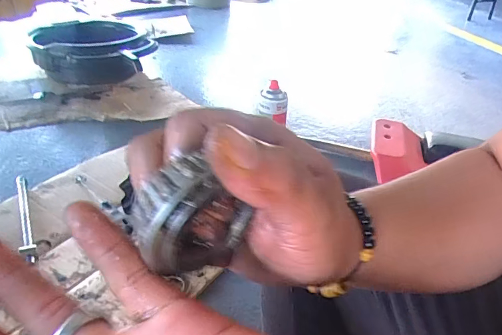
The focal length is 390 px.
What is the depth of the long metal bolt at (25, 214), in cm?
73.6
